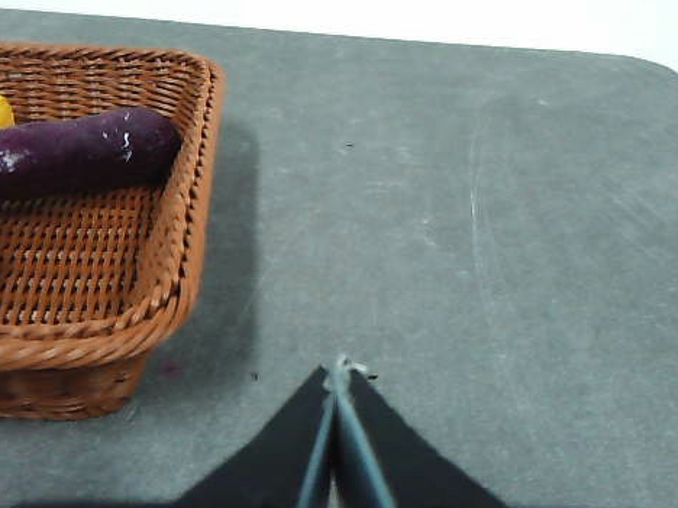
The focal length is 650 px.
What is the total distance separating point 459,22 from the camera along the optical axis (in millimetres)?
704

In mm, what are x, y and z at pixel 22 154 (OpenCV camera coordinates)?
(-153, -49, 319)

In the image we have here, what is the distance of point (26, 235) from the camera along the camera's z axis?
1.124 feet

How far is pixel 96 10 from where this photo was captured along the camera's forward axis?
27.12 inches

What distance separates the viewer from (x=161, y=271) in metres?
0.25

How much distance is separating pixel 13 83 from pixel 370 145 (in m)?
0.24

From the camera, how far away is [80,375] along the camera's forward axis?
0.766 feet

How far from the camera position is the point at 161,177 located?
15.36 inches

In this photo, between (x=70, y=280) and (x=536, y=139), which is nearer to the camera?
(x=70, y=280)

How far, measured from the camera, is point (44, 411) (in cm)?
25.2

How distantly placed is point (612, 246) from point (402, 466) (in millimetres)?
351

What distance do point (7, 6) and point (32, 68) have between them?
0.33 m

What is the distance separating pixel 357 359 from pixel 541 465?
0.295ft

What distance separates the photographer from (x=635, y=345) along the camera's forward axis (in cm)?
32.5

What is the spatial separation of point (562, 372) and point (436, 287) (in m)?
0.08

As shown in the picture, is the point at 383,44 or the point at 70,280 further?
the point at 383,44

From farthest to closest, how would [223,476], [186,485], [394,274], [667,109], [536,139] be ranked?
1. [667,109]
2. [536,139]
3. [394,274]
4. [186,485]
5. [223,476]

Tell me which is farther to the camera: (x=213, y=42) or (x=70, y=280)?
(x=213, y=42)

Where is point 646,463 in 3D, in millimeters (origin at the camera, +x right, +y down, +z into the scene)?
(125, 85, 266)

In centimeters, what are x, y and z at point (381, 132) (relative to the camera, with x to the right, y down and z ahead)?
(3.4, -9.6, 51.1)

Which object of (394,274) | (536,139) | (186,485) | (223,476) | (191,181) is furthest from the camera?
(536,139)

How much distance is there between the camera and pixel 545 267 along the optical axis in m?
0.38

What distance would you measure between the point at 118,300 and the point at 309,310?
9.1cm
